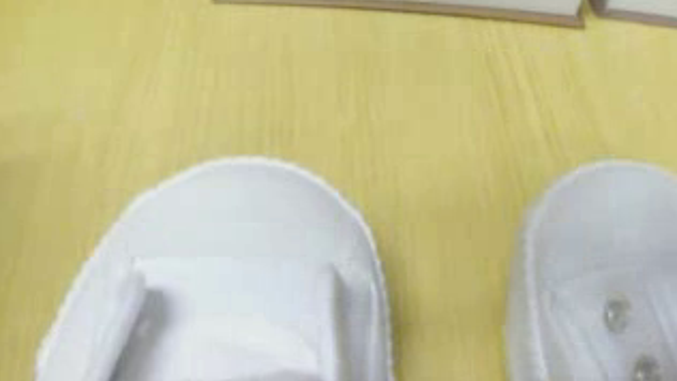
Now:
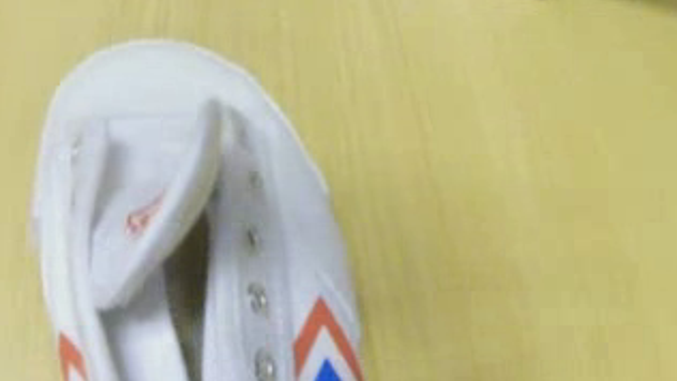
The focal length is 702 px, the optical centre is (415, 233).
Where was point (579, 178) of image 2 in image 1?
out of view
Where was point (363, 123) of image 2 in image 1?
out of view
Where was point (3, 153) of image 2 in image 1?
[423, 277]
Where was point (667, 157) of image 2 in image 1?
out of view
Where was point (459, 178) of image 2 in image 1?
out of view
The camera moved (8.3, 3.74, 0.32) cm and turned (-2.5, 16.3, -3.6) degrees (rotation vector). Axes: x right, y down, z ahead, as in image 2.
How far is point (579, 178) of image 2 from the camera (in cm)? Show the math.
Match in image 1: out of view, so can't triangulate
Depth ≈ 30.3 cm
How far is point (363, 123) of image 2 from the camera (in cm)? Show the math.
Match in image 1: out of view, so can't triangulate
Depth ≈ 27.7 cm
